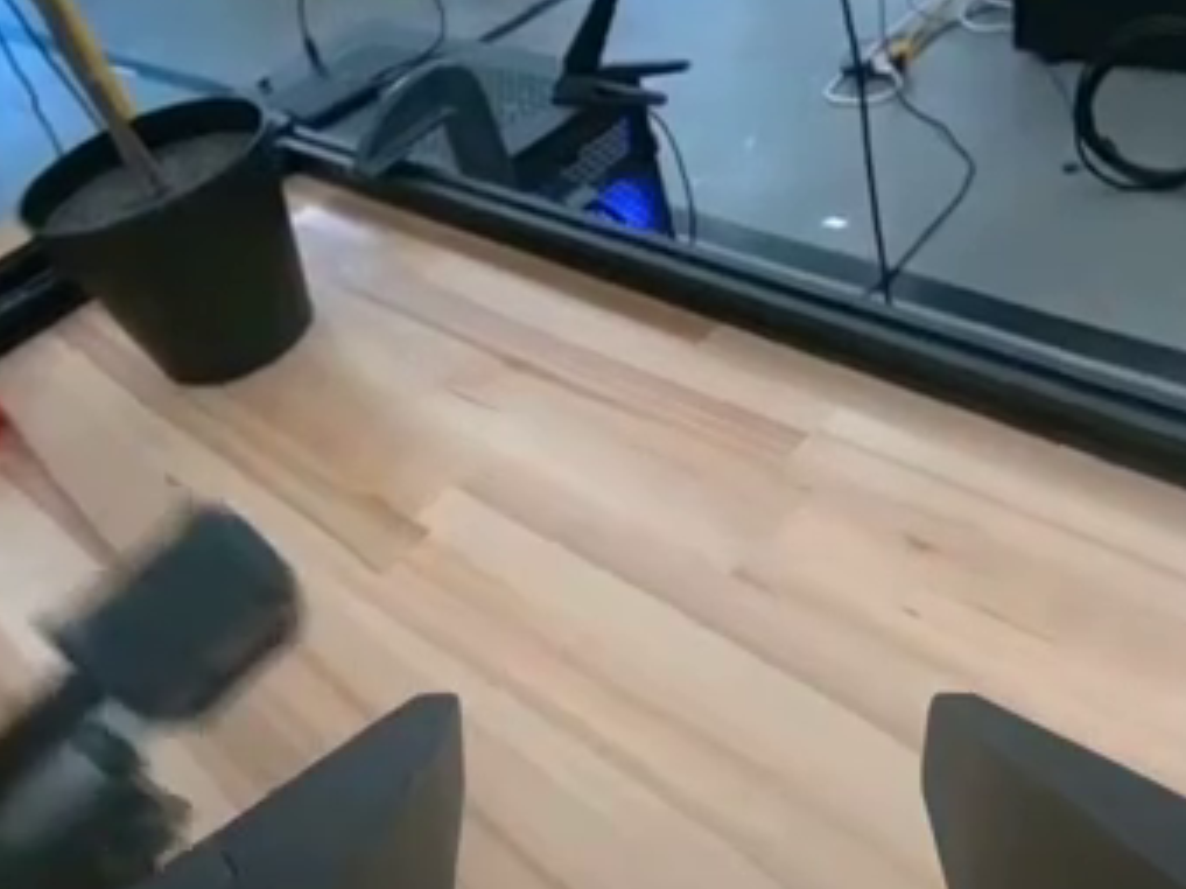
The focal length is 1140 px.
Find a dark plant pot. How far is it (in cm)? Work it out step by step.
Position in the image: (180, 239)
Edges: (87, 297), (284, 198)
Size in the image = √((284 − 87)² + (297 − 198)²) = 220 px
Real size ≈ 9.8 cm
Depth = focal length × real size / size in the image = 1140 × 9.8 / 220 = 50.8 cm
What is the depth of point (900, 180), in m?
2.142
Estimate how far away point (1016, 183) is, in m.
2.035
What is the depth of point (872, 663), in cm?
34.6
